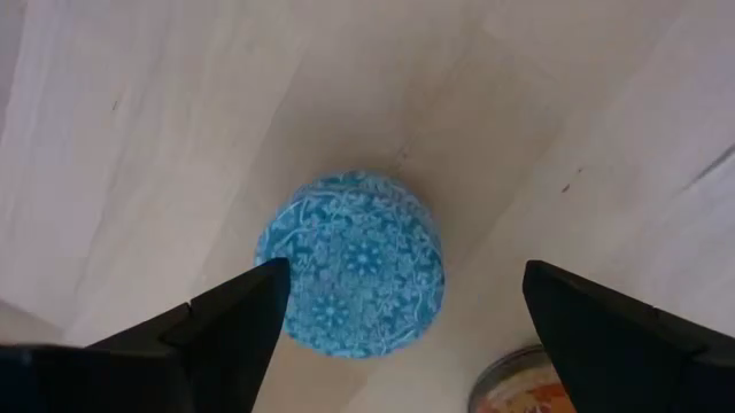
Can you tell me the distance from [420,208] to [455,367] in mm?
87

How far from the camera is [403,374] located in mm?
179

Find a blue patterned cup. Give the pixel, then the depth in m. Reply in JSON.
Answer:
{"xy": [349, 264], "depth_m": 0.118}

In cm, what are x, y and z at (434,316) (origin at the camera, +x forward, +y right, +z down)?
(12.3, 2.1, 3.5)

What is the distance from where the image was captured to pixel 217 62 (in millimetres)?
134

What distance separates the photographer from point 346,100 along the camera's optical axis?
5.34 inches

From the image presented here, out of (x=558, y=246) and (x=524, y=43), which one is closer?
(x=524, y=43)

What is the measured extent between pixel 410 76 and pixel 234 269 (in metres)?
0.110

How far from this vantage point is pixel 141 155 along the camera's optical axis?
149 mm

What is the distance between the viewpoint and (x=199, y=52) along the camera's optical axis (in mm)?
134

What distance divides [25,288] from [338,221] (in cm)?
17.2

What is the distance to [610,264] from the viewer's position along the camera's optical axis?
0.493ft

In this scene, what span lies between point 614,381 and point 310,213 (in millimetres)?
87

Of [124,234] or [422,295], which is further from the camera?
[124,234]

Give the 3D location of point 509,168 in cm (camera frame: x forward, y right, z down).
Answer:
(14.0, 5.2, -1.6)

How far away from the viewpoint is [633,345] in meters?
0.067

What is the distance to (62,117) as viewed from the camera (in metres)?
0.147

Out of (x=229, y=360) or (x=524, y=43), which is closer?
(x=229, y=360)
